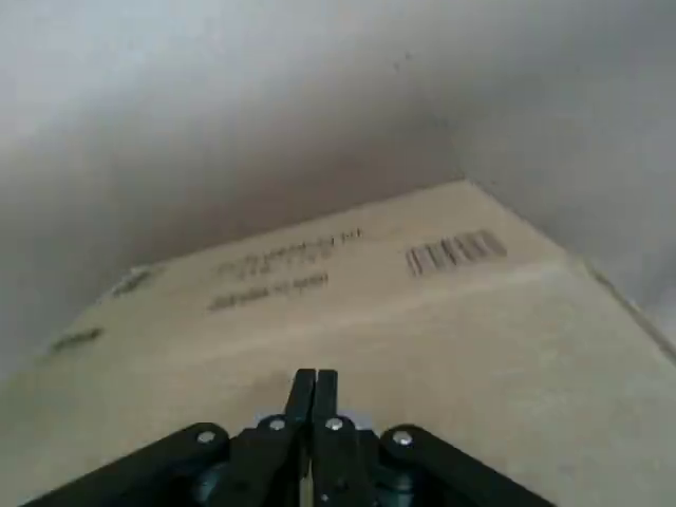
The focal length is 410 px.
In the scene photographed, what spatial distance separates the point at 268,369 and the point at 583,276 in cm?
16.1

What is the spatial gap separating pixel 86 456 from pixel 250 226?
0.245m

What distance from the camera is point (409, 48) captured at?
1.108 feet

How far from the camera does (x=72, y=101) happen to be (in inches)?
13.94

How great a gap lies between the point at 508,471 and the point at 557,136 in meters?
0.325

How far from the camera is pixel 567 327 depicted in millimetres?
172

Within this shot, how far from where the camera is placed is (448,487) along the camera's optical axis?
87mm

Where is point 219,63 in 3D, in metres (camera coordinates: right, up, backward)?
(-0.102, 0.165, -0.343)

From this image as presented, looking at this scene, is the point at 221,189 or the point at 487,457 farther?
the point at 221,189

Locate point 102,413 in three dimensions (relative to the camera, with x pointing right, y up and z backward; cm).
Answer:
(-11.9, -7.8, -20.5)

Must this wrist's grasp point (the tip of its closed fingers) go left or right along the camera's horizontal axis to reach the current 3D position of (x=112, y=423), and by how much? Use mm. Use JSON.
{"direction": "left", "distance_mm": 101}

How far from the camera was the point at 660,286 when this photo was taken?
0.415m

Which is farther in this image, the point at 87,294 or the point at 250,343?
the point at 87,294

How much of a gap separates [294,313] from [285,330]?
0.63 inches

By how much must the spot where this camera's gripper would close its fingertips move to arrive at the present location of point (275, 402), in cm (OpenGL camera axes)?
(-2.0, -1.2, -2.2)

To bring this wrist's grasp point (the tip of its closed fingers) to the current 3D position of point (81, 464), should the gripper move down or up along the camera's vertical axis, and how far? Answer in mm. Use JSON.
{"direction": "down", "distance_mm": 38}

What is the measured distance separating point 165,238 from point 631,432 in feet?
1.260

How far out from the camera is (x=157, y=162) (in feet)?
1.223

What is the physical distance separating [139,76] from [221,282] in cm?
19.4

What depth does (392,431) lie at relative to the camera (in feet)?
0.355

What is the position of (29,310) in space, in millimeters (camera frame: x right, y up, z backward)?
(-327, -53, -428)

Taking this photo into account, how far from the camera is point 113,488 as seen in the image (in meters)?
0.085

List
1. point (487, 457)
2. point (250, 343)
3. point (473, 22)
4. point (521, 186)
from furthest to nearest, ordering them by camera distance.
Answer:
point (521, 186) → point (473, 22) → point (250, 343) → point (487, 457)

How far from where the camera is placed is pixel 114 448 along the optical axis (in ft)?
0.591

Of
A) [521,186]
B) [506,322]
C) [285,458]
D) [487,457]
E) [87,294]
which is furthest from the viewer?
[87,294]

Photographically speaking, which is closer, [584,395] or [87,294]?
[584,395]

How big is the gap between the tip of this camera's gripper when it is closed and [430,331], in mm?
65
